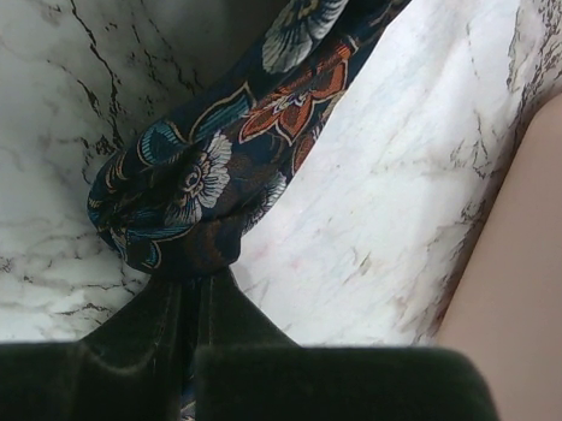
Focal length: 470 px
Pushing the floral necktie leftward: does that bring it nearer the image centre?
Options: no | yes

no

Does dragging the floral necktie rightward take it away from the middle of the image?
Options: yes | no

no

